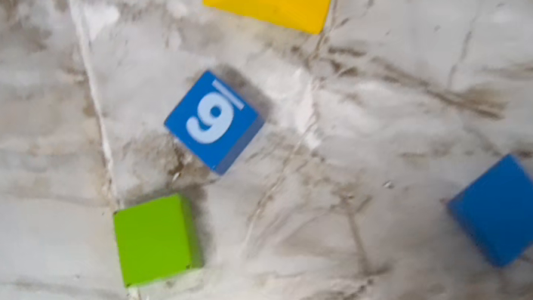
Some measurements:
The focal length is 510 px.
In a mirror-image copy of the picture, is the plain blue cube at pixel column 505, row 212 farther left than the green cube at pixel column 158, row 247?
yes
If the green cube at pixel column 158, row 247 got shoved toward the plain blue cube at pixel column 505, row 212, would it move to the right from the camera's view?
yes
